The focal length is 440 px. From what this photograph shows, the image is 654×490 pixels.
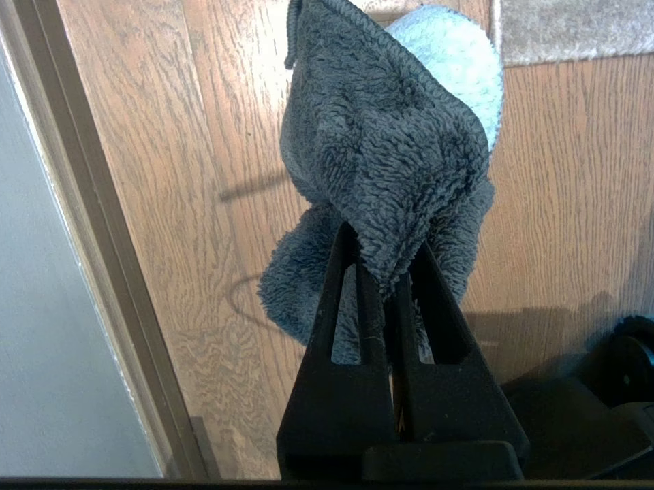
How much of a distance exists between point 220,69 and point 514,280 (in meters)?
0.396

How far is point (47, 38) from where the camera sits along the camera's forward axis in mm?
405

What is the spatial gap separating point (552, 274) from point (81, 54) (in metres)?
0.552

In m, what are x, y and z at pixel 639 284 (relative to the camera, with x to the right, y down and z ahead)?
(0.368, 0.047, 0.508)

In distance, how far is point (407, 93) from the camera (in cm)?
11.1

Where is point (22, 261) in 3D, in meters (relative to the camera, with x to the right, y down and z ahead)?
(-0.255, 0.014, 0.379)

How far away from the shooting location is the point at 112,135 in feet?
1.538

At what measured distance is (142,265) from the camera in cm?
53.1

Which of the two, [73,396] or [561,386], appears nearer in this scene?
[73,396]

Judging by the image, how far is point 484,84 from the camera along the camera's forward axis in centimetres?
12.9

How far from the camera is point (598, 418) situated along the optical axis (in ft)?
1.246

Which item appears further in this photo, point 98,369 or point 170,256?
point 170,256

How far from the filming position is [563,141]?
449 mm

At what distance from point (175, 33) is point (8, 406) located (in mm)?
353

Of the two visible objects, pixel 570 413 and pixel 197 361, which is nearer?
pixel 570 413

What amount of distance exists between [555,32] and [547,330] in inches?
13.29

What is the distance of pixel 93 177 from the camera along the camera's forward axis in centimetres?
45.7
